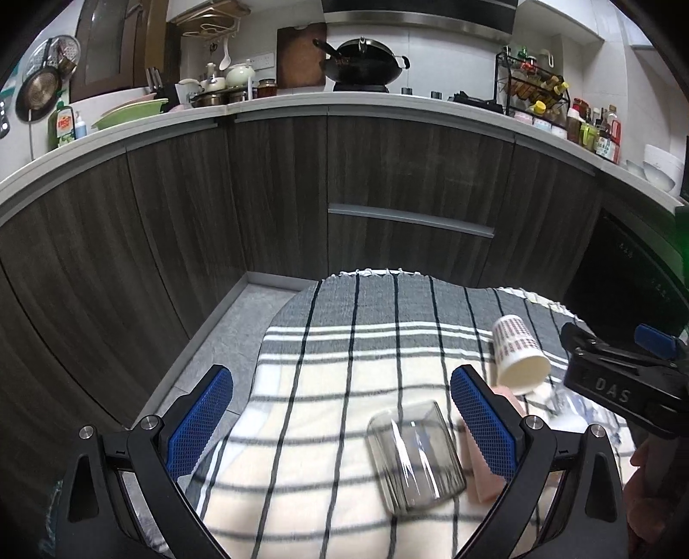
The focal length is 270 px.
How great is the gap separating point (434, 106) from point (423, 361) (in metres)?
0.69

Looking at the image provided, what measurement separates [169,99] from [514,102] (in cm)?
161.6

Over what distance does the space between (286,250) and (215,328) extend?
43.6cm

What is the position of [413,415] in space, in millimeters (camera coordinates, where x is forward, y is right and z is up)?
(254, 78, -133)

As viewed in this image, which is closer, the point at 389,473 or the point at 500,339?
the point at 389,473

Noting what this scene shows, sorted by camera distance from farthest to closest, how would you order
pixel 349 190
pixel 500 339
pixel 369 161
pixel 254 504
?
pixel 349 190, pixel 369 161, pixel 500 339, pixel 254 504

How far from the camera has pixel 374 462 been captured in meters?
0.22

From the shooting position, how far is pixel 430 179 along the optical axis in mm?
744

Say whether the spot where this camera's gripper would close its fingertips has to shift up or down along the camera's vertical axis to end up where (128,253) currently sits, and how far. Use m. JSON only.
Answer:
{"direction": "up", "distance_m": 0.132}

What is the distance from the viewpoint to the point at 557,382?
268mm

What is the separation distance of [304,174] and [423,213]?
1.385ft

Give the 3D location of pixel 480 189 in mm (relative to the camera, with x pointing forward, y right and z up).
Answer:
(715, 447, 328)

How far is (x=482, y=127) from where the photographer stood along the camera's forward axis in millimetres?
589

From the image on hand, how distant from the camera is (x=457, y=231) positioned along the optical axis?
0.82 m

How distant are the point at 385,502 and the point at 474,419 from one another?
0.18 metres

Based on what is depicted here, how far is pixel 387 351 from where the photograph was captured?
330mm

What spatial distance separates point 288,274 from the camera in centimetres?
111.5

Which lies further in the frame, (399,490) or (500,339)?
(500,339)

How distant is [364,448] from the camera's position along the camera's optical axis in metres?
0.23

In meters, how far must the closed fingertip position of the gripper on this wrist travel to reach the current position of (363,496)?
0.16

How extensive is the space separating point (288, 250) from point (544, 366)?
0.95 m

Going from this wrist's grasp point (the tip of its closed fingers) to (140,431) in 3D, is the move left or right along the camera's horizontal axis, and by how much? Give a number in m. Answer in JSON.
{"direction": "left", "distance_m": 0.061}

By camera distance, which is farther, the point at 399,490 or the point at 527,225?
the point at 527,225

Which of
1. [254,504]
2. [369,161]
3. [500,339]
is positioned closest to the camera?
[254,504]

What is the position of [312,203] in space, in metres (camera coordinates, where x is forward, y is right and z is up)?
(0.888, -0.098, 0.310)

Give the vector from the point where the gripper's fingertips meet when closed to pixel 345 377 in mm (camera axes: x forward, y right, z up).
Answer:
(167, 5, -66)

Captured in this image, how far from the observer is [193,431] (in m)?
0.07
